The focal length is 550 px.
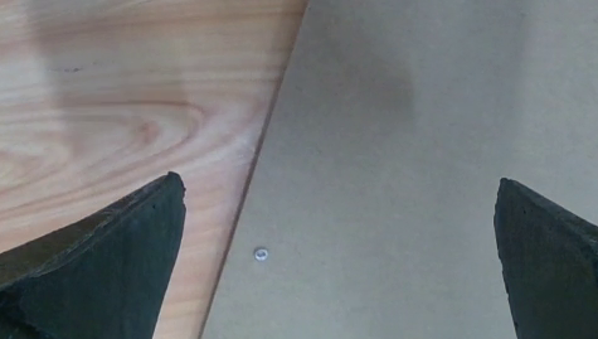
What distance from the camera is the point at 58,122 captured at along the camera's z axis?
6.66 inches

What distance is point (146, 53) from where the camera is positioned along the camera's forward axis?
6.31 inches

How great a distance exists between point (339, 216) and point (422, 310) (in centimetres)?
6.2

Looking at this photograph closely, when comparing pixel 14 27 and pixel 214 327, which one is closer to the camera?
pixel 14 27

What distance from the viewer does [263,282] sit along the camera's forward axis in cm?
21.0

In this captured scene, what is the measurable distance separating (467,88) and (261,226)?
8.5 cm

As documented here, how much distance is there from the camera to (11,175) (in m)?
0.177

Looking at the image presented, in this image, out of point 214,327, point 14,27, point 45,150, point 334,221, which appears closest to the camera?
point 14,27

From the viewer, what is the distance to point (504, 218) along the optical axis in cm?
13.8

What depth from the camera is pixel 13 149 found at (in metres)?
0.173

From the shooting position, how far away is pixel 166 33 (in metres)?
0.158

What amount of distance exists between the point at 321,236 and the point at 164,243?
0.248 feet

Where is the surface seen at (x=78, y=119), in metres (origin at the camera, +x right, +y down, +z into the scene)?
(-0.066, -0.016, 0.169)

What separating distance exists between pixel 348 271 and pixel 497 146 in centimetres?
7.3

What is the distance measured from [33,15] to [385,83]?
0.341 feet

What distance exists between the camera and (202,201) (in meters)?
0.189

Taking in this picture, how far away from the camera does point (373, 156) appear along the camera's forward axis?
7.29 inches

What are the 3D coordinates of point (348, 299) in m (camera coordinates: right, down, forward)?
(0.020, 0.051, 0.218)

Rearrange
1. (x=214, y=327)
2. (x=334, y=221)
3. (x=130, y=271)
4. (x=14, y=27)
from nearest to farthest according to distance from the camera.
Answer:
(x=130, y=271), (x=14, y=27), (x=334, y=221), (x=214, y=327)

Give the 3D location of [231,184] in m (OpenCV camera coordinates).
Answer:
(-0.022, 0.005, 0.186)

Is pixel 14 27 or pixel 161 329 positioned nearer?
pixel 14 27

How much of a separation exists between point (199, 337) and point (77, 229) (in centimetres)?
12.7
